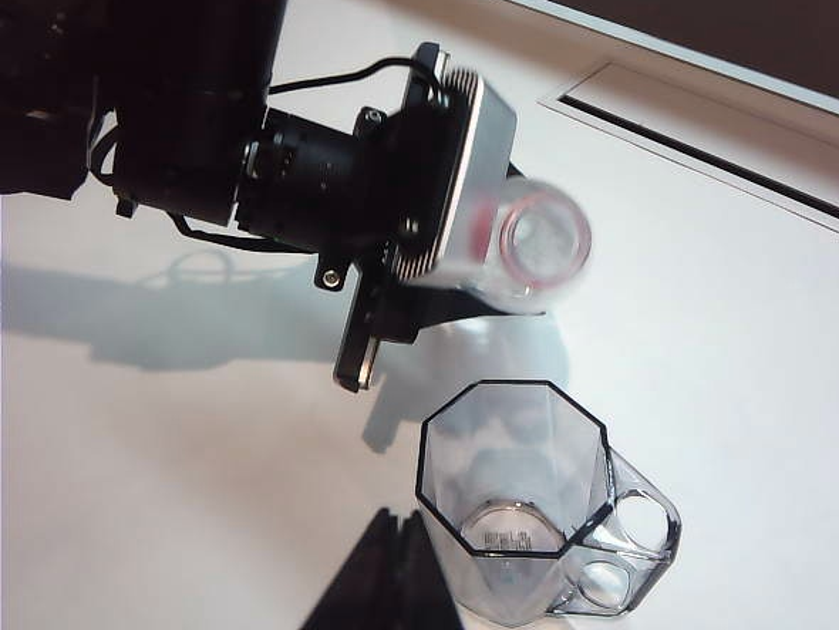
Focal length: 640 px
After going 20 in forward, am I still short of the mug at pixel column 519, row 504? No
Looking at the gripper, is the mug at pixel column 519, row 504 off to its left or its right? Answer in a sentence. The lateral correction needed for the mug at pixel column 519, row 504 is to the right.
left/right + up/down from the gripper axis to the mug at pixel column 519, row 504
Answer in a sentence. To line the gripper up with the mug at pixel column 519, row 504 in its own frame, it should move 1.4 in to the right and 7.6 in down.
